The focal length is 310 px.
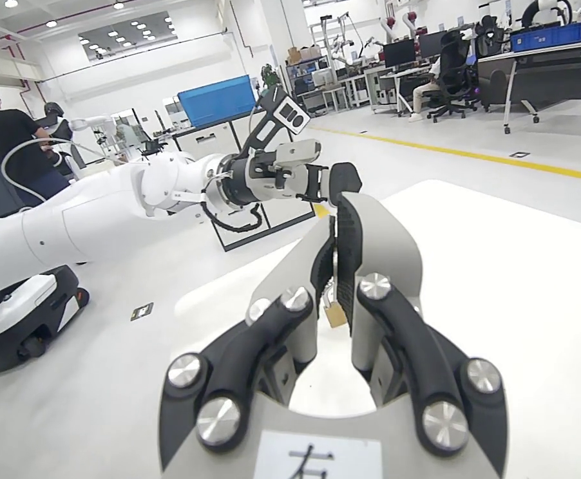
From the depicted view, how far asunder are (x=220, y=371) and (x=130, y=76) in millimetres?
7713

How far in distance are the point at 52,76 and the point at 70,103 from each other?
60.4cm

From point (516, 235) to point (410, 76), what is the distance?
4.937 meters

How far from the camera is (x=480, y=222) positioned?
1.519 feet

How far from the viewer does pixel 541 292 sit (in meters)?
0.317

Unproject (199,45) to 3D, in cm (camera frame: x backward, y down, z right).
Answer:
(-612.6, -399.8, -184.1)

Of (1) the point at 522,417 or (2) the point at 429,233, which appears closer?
(1) the point at 522,417

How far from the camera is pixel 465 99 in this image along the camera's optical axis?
3.838 meters

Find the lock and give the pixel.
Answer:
(335, 313)

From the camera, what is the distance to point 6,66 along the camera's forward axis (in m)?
5.445

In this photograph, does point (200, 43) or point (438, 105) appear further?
point (200, 43)

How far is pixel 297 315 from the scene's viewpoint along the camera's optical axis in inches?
3.08

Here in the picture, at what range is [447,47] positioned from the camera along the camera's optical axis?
11.687ft

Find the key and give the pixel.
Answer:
(335,264)

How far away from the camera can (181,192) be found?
1.291 feet

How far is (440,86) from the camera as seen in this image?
12.475 ft

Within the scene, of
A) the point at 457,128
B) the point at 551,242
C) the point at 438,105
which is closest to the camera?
the point at 551,242

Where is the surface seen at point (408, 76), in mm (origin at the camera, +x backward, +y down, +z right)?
(-4406, -2555, 1884)

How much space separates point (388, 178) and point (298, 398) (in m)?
2.660
